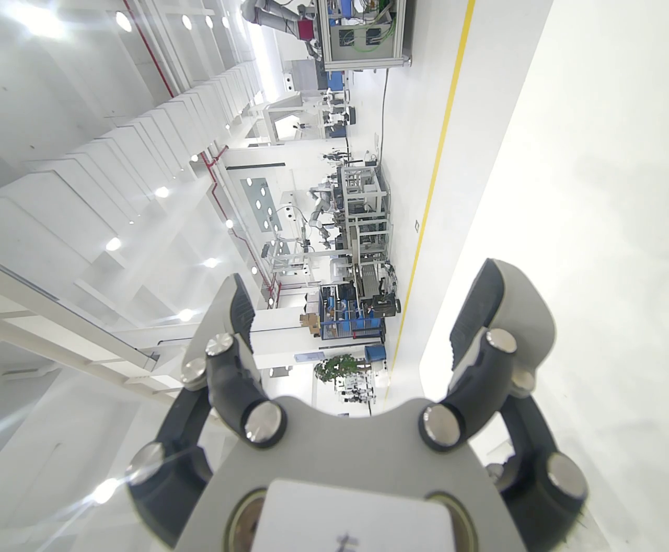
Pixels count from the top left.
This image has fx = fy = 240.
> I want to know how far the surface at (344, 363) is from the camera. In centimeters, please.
roughly 644.3 centimeters
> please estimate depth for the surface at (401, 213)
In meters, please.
roughly 3.485 meters
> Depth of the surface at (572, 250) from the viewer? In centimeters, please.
roughly 23.7 centimeters
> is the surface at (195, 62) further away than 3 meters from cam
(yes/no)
yes
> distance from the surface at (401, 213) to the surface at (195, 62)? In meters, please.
roughly 8.238 meters
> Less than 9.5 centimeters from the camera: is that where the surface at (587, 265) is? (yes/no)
no
